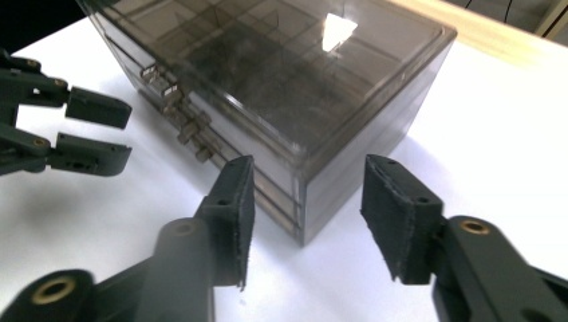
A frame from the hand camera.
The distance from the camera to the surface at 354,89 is 0.154 metres.
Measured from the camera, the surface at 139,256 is 0.212 metres away.
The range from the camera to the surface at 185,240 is 0.065 metres.
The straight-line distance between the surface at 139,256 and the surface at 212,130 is 0.112 metres.
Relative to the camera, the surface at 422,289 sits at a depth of 0.191 metres.
